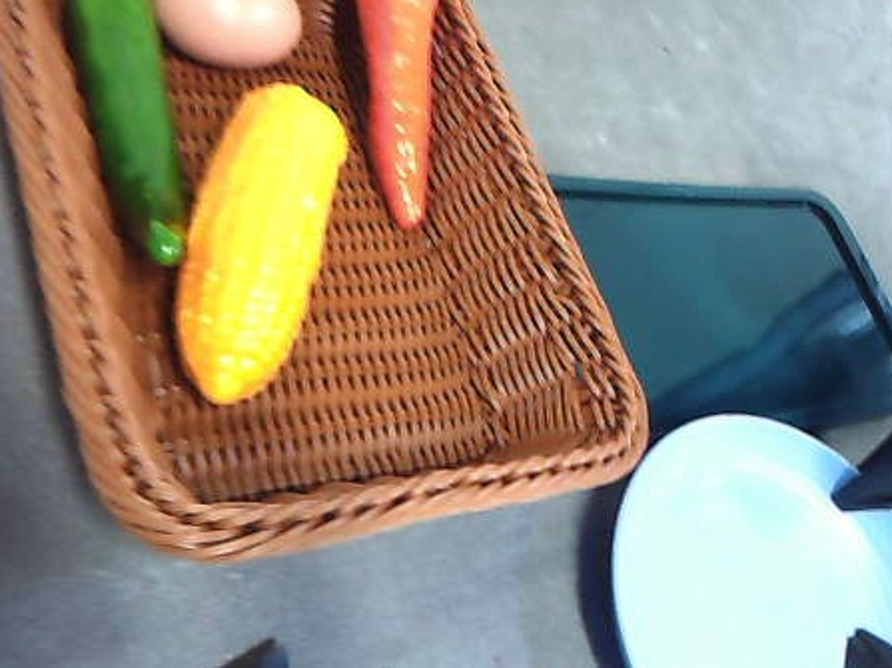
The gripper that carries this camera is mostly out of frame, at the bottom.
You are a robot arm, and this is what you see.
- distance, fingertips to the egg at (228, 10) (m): 0.35
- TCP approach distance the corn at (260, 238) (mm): 213
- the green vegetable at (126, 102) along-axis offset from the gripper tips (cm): 25
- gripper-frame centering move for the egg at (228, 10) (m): left 0.14 / up 0.11
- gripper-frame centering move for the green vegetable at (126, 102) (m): left 0.16 / up 0.07
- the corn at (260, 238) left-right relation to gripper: left
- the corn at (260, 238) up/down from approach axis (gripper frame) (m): up 0.03
